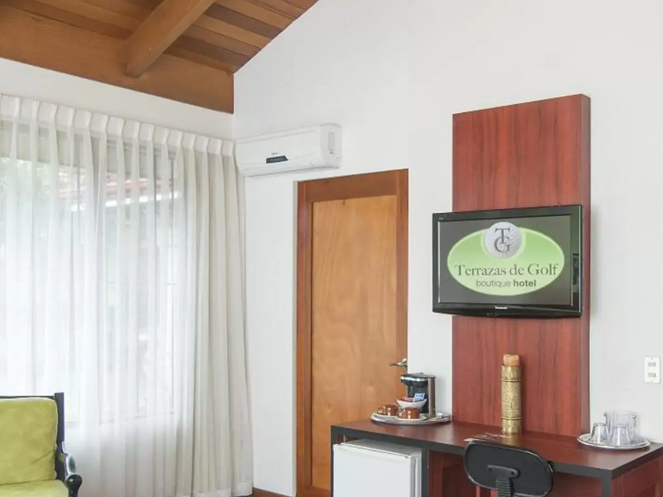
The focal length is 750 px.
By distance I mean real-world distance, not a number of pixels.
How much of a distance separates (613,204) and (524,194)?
44 cm

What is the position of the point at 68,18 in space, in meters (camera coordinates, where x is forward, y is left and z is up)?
(4.91, 1.56, 1.38)

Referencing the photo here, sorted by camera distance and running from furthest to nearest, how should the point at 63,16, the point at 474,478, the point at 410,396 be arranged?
the point at 63,16, the point at 410,396, the point at 474,478

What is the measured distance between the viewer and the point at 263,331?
216 inches

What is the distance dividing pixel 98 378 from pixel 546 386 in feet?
9.13

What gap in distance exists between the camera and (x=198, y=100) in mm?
5560

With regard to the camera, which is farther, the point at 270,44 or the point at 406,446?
the point at 270,44

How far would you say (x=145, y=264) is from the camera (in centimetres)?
513

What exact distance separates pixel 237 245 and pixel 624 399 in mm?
3129

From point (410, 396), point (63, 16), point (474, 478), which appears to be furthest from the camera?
point (63, 16)

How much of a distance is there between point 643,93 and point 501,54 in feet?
2.77

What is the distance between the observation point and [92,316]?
15.9ft

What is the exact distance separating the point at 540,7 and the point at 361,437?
2.35 metres

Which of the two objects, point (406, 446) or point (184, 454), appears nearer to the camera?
point (406, 446)

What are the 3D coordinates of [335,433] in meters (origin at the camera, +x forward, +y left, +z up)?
(3.83, -0.03, -0.94)

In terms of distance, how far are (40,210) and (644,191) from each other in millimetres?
3407

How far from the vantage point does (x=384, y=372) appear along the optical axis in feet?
15.6

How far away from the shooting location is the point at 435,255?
3.95 meters

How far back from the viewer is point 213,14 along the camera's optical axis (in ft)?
16.9

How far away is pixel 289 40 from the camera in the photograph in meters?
5.43

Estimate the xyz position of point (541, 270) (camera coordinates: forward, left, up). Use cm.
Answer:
(349, -100, -10)

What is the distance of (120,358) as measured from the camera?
4.98 m

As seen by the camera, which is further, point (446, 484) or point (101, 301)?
point (101, 301)
